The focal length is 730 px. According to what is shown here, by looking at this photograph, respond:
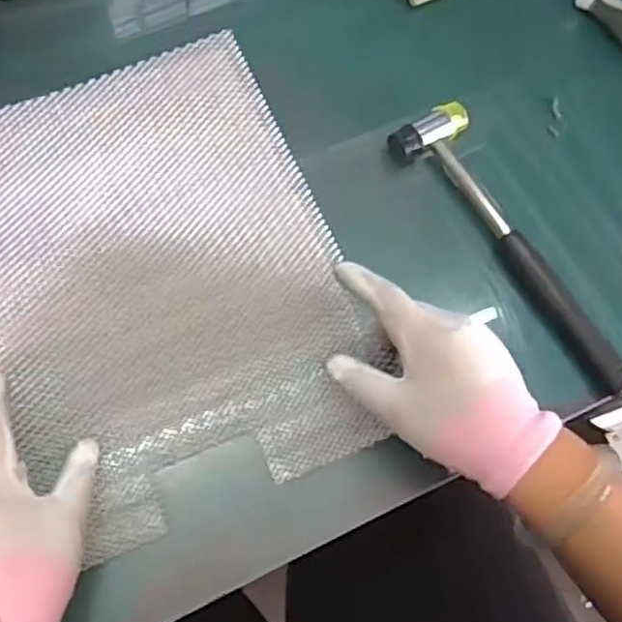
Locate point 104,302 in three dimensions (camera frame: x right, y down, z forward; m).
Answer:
(-0.147, -0.006, 0.509)

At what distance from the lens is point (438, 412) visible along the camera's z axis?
0.448 meters

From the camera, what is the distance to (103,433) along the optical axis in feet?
1.545

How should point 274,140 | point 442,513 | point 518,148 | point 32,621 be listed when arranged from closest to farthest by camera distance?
point 32,621
point 274,140
point 442,513
point 518,148

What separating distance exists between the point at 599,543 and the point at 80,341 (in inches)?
13.45

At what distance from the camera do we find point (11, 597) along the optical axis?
1.237 ft

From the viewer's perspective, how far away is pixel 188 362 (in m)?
0.505

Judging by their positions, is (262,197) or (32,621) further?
(262,197)

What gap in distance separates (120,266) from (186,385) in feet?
0.331

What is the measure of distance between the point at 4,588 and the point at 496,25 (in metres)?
0.805

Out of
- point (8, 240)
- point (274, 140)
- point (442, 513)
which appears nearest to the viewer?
point (8, 240)

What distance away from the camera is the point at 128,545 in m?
0.457

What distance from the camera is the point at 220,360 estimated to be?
19.96 inches

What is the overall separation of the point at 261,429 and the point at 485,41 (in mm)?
634

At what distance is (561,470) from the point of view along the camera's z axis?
1.435ft

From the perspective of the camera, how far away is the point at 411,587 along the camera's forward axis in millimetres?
689

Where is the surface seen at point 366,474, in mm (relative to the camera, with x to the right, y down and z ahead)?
(39, 119, 544)

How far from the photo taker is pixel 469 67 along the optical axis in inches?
37.00

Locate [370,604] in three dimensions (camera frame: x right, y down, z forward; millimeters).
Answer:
(54, 274, 698)

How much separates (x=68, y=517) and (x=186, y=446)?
0.312 feet

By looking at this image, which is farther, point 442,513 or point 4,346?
point 442,513

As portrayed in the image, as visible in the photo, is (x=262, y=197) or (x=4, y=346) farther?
(x=262, y=197)

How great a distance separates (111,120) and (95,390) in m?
0.210
